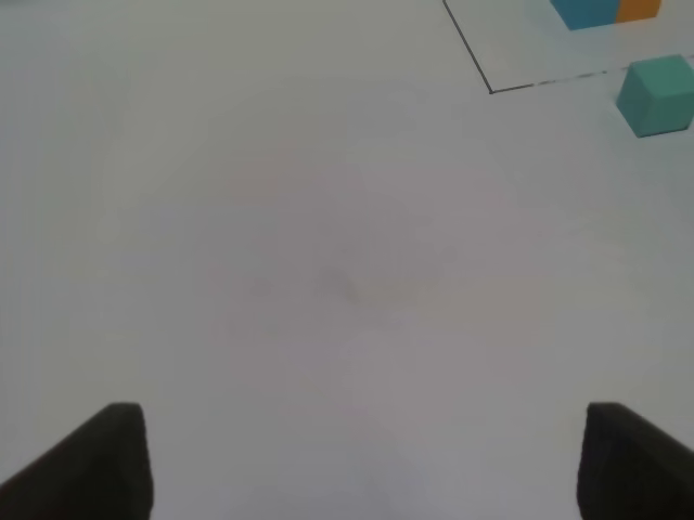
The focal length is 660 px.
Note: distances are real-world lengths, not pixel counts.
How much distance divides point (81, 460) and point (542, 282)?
1.184 feet

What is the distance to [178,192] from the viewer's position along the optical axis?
0.470 metres

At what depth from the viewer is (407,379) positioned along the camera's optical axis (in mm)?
379

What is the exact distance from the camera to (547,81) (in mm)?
540

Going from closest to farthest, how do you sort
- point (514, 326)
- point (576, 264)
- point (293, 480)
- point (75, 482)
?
point (75, 482), point (293, 480), point (514, 326), point (576, 264)

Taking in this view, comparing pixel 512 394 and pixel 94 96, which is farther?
pixel 94 96

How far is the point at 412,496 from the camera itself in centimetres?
33.9

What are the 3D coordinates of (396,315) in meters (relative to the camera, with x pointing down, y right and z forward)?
(0.032, 0.027, 0.405)

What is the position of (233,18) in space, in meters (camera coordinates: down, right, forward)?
(-0.221, -0.107, 0.596)

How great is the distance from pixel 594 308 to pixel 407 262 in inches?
4.68

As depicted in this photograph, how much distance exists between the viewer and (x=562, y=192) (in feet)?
1.531

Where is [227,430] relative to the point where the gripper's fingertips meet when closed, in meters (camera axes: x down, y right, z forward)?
(0.061, -0.072, 0.238)

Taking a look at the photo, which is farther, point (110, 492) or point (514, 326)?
point (514, 326)

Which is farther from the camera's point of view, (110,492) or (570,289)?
(570,289)

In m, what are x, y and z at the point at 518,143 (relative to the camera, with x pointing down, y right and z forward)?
(-0.091, 0.125, 0.497)

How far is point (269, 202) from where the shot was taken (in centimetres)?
46.3

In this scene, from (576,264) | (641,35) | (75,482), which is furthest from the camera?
(641,35)

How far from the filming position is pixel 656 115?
479 millimetres

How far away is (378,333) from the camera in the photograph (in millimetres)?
398

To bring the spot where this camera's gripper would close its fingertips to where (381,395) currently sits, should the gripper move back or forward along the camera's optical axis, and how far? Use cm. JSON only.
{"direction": "forward", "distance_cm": 25.0}

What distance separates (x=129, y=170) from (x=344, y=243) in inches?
6.76

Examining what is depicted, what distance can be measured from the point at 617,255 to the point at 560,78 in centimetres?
18.3

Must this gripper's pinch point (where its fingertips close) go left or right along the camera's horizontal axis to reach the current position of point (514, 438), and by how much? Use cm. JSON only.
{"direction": "right", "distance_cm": 8.4}

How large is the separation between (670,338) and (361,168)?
0.233 metres

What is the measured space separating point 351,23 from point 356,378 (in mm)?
352

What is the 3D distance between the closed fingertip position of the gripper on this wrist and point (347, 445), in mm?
242

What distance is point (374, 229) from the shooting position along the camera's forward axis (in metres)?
0.448
